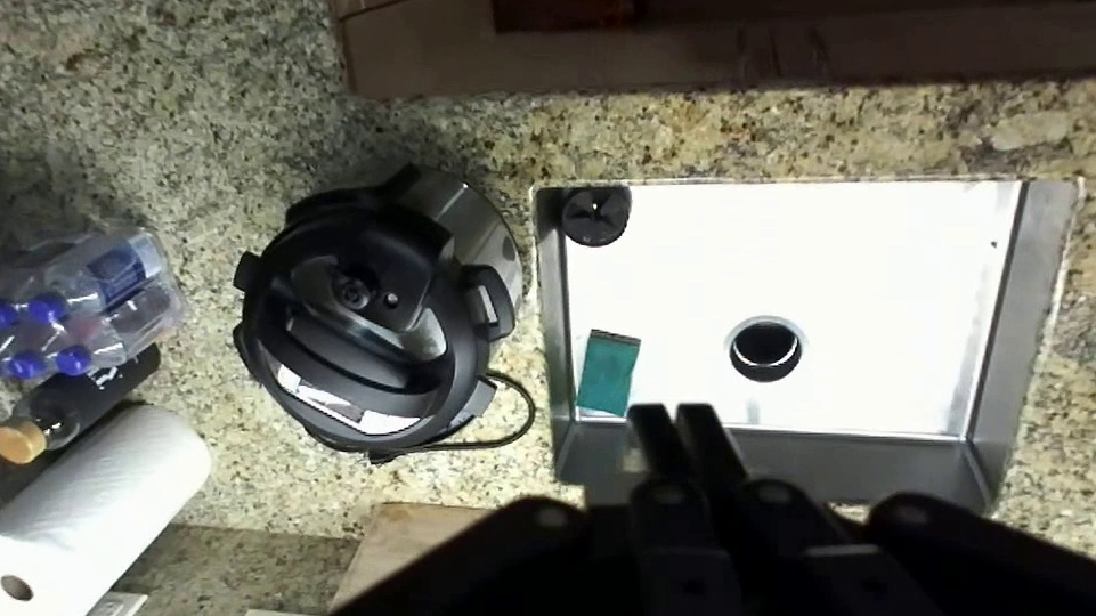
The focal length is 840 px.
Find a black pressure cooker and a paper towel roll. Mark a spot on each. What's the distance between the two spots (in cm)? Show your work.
Black pressure cooker: pixel (373, 314), depth ≈ 72.2 cm
Paper towel roll: pixel (89, 519), depth ≈ 96.4 cm
Difference in the image plane ≈ 43.0 cm
Depth difference = 96.4 − 72.2 = 24.2 cm
Distance = √(difference in the image plane² + depth difference²) = √(43.0² + 24.2²) = 49.3 cm
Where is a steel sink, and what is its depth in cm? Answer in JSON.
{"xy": [1030, 257], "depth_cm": 88.2}
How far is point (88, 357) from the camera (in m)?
0.91
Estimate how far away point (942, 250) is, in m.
0.96
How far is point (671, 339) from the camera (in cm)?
110.7
